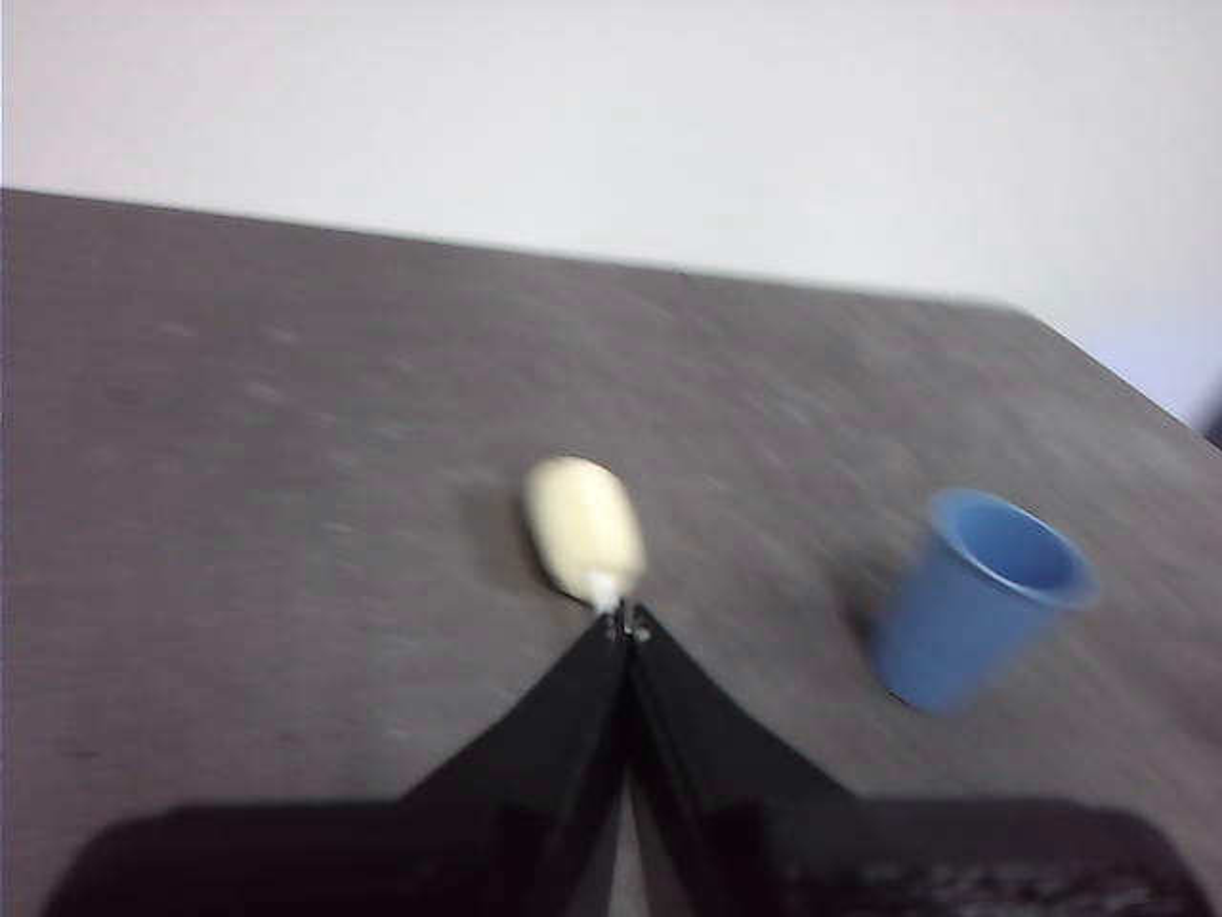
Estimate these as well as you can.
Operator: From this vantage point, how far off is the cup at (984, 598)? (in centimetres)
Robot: Looks like 42.4cm.
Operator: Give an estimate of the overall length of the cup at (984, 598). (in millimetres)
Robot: My estimate is 123mm.
